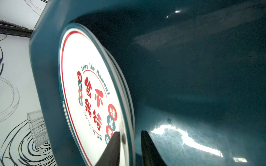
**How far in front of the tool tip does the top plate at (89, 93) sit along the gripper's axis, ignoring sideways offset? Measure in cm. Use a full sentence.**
The gripper's remaining advance to be level with the top plate at (89, 93) is 6.4 centimeters.

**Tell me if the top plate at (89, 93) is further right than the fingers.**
No

